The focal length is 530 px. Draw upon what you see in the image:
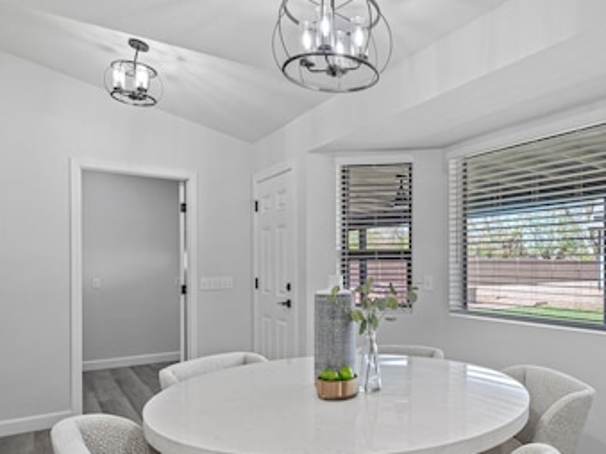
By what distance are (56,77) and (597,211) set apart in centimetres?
396

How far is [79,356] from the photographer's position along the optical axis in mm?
4422

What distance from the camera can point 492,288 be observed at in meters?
3.31

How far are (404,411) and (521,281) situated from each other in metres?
1.85

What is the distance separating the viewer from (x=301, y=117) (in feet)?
13.8

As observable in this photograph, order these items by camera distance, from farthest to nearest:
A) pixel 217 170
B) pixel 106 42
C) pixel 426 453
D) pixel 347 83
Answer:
pixel 217 170, pixel 106 42, pixel 347 83, pixel 426 453

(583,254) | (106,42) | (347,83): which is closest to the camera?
(583,254)

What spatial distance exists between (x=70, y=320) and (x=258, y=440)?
11.1 ft

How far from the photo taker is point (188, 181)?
4924mm

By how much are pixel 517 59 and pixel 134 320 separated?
17.8 feet

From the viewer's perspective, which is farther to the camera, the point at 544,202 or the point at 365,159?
the point at 365,159

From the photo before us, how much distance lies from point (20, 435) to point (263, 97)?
116 inches

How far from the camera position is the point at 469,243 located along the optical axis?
3531 mm

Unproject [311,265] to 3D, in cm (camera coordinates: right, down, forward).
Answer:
(9, 29, 401)

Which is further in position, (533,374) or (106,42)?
(106,42)

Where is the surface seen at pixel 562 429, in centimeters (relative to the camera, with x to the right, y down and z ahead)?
(86, 68, 160)

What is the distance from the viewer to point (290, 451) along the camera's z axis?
4.26 feet

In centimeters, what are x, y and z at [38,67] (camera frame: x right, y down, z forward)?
(-185, -114, 446)

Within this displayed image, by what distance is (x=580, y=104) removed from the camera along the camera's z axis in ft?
8.59

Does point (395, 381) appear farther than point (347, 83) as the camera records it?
No

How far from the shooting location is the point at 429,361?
2345 mm

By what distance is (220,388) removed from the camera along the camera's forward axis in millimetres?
2005

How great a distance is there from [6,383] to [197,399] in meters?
2.94
